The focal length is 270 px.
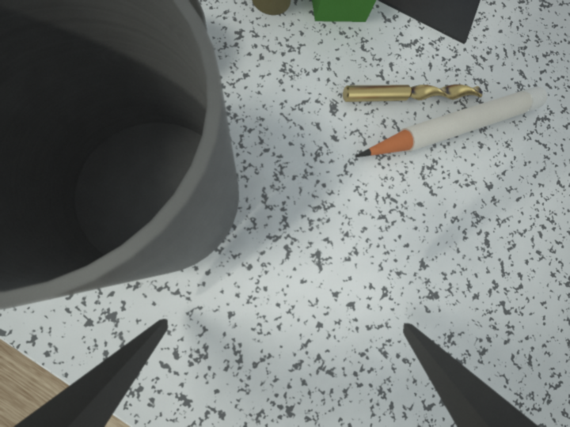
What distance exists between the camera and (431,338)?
0.504ft

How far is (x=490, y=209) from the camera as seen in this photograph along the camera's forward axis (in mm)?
171

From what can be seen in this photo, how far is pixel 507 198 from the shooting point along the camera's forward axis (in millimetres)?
174

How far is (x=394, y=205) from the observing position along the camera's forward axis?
0.536 ft

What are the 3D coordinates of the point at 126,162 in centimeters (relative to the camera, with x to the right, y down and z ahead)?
(-8.5, -2.7, 14.3)

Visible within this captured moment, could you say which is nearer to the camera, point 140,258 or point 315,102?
point 140,258

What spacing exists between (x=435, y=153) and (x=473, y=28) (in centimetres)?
10.4

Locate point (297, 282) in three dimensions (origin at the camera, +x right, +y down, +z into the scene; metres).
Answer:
(0.007, 0.038, 0.149)

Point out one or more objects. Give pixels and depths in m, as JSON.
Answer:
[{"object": "marker", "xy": [460, 122], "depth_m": 0.161}, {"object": "mug", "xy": [108, 145], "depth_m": 0.143}]

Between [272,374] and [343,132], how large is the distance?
14.4cm

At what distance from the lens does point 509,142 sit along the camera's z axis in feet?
0.59

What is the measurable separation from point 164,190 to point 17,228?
0.196ft

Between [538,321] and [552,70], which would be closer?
[538,321]

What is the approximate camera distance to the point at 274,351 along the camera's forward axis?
14.2cm

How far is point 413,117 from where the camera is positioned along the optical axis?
0.573 feet

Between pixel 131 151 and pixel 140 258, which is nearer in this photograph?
pixel 140 258

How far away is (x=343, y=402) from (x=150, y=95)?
0.595 feet

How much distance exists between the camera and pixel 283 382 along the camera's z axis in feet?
0.46
